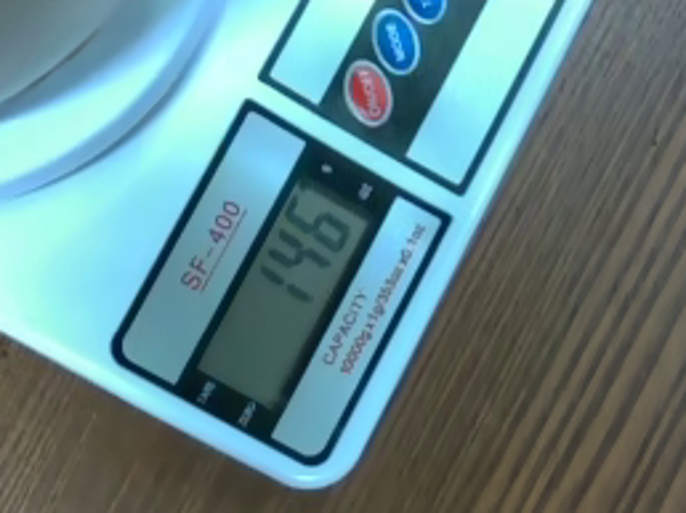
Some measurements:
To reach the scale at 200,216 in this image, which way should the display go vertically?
Up.
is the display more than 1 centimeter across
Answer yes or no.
Yes.
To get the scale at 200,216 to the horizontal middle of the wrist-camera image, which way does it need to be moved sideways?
Right.
